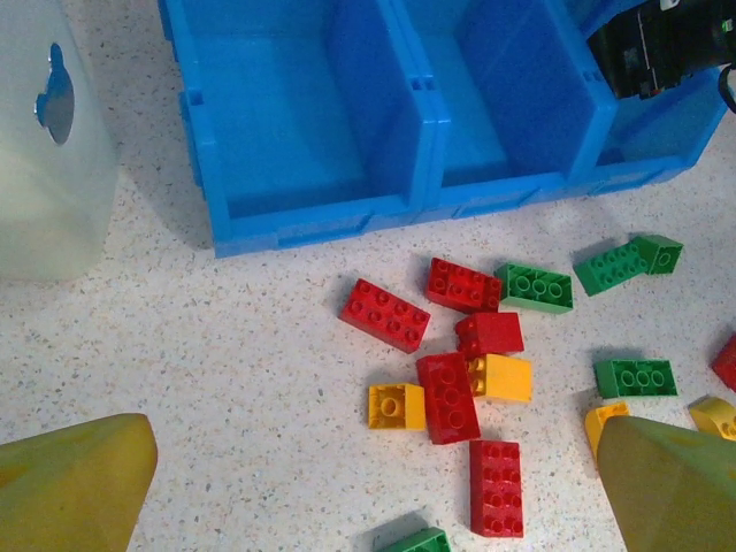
From this vantage point, how far off is the surface at <390, 399>, in mm? A rough figure will do. Spell it out. -> Three hundred twenty-two millimetres
Estimate how far from the lens the surface at <505, 251> is. (Unit: mm) A rough figure will do. Spell it out. -> Four hundred twelve millimetres
The surface at <216, 285> is it farther from camera than the surface at <580, 334>? -> No
Measure how far the surface at <498, 205> and the surface at <580, 334> are from each other. (Unit: mm) A rough figure will do. Spell it out. -> One hundred thirty-nine millimetres
In this image, is the surface at <285, 351> over 200 millimetres away from the camera? -> Yes
Estimate, in the real 3D scene, the distance from the surface at <505, 251> to the surface at <285, 351>. (Unit: mm) A rough figure will do. Spell it out. -> Two hundred nineteen millimetres
what depth is the surface at <498, 205> at
(Unit: mm) A rough figure will do. Spell it out. -> Three hundred eighty-seven millimetres
Determine the distance from the surface at <679, 354> to the surface at <216, 285>. (Unit: mm) A rough figure will do. Spell it out. -> Four hundred twenty-six millimetres
